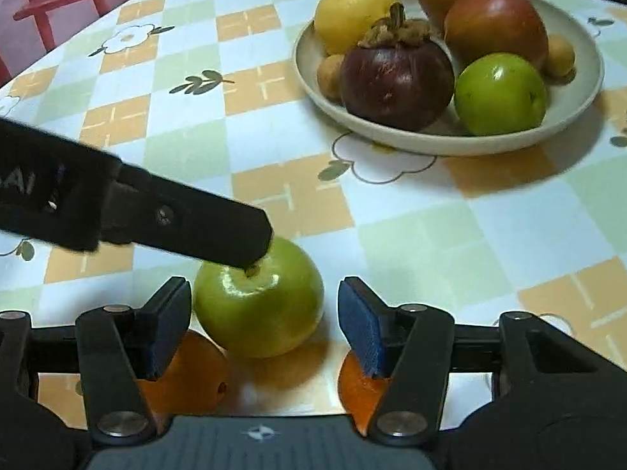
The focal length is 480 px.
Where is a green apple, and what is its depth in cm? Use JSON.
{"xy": [258, 312], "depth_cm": 13.6}
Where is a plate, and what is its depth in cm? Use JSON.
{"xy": [571, 30], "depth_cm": 25.4}
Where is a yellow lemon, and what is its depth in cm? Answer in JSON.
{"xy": [351, 6], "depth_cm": 26.4}
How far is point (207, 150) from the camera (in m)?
0.281
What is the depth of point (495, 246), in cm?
18.7
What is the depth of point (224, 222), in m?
0.130
